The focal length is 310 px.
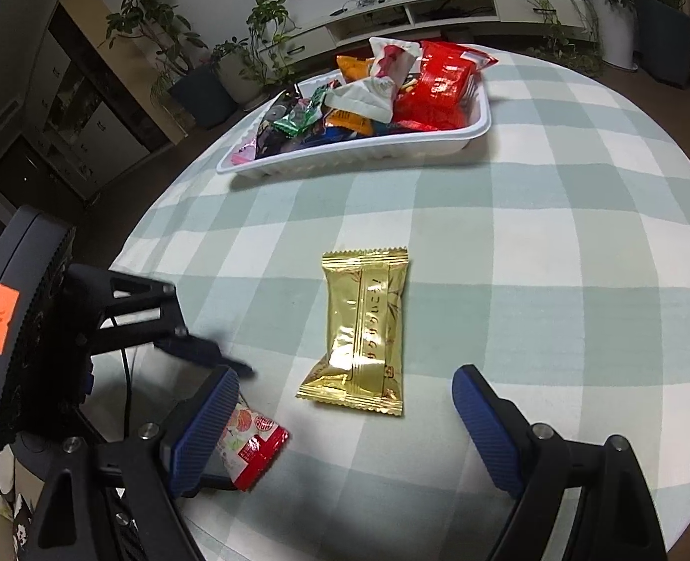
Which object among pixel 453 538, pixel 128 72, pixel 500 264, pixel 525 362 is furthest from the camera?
pixel 128 72

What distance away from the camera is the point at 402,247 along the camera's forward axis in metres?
0.18

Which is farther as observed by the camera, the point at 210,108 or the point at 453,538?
the point at 210,108

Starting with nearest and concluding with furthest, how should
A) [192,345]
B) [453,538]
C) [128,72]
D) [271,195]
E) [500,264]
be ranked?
1. [453,538]
2. [500,264]
3. [192,345]
4. [271,195]
5. [128,72]

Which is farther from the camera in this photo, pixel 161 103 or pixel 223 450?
pixel 161 103

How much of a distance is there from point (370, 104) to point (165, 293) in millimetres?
192

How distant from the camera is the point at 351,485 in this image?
0.403ft

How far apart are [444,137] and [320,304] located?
14.4 cm

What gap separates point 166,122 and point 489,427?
315.1 centimetres

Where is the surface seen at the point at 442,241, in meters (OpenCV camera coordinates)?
(0.058, -0.023, 0.175)

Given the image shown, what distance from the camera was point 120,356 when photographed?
9.76 inches

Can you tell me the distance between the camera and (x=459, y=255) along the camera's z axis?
16.6 centimetres

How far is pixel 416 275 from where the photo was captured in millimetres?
170

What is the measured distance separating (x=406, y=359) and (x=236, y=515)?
0.446ft

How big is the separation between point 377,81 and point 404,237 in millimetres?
125

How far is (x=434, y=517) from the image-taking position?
10.1cm

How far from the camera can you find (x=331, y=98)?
0.667ft

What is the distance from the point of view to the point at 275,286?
208mm

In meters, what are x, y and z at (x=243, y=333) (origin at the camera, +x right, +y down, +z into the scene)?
(-0.069, 0.036, 0.197)

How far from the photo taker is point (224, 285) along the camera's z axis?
0.760 feet

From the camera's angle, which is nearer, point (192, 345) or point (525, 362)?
point (525, 362)

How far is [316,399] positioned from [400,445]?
46mm

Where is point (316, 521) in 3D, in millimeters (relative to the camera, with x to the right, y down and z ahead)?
(-14, 119, 116)
